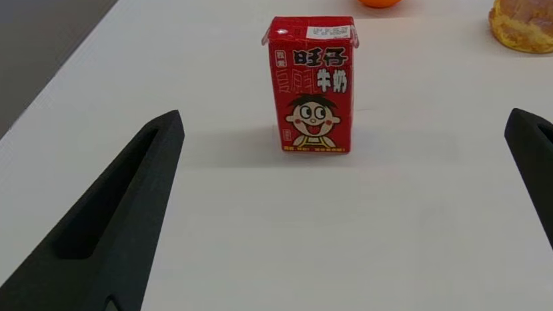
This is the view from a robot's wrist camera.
[request] Please report the distance between the lens and the point at (227, 297). I need it in millimetres.
[reply] approximately 225 millimeters
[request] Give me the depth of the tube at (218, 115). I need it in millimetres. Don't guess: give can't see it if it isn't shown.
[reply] can't see it
